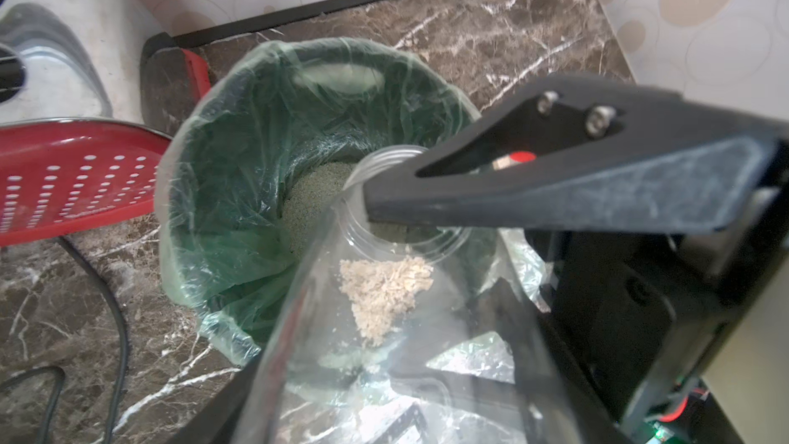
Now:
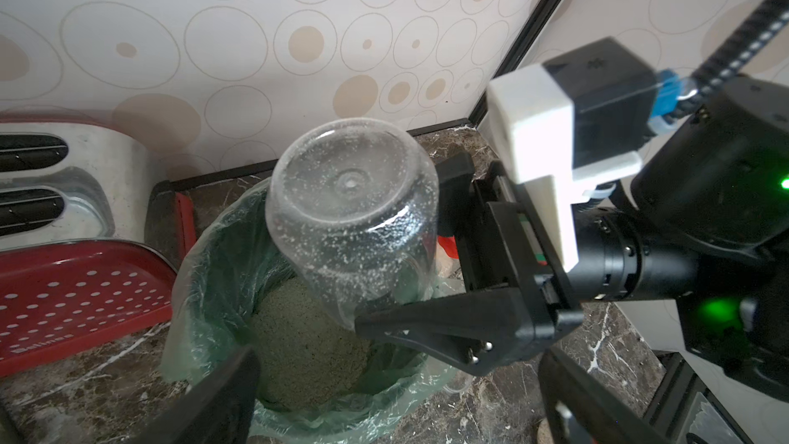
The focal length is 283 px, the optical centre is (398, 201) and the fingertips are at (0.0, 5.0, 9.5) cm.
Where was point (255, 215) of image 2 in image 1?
[251, 103]
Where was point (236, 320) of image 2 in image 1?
[256, 220]
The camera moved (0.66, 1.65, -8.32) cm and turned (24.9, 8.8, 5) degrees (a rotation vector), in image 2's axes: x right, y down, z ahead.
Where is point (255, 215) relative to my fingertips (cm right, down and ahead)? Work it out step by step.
Match in image 1: (251, 103)
Lens distortion: small
With the camera's turn undone = (251, 103) rotated by (-24.9, -8.8, -5) degrees = (195, 242)
Disparity in x = 195 − 255 = -60 px
Pixels from centre = 195 − 398 = -203 px
Depth = (focal length × move right − pixels from centre × move ahead) / disparity = (283 × 0.66 − (-203) × (-8.32)) / (-60) = (186.78 − 1688.96) / (-60) = -1502.18 / (-60) = 25.0 cm
Right of the camera ≈ -12.7 cm
Down from the camera ≈ 1.1 cm
From the fingertips = (right, down, depth) − fingertips = (-12.7, 1.1, 25.0) − (0.0, 5.0, 9.5) = (-12.7, -3.9, 15.5) cm
Would closing now pinch that exact spot? no
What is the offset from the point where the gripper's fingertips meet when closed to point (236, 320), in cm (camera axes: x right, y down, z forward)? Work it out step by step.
Match in image 1: (256, 220)
Lens distortion: small, but non-square pixels can throw off triangulation
Depth ≈ 28.1 cm
Right of the camera ≈ -16.2 cm
Down from the camera ≈ 11.1 cm
From the fingertips = (right, down, depth) − fingertips = (-16.2, 11.1, 28.1) − (0.0, 5.0, 9.5) = (-16.2, 6.1, 18.6) cm
Would closing now pinch that exact spot? no
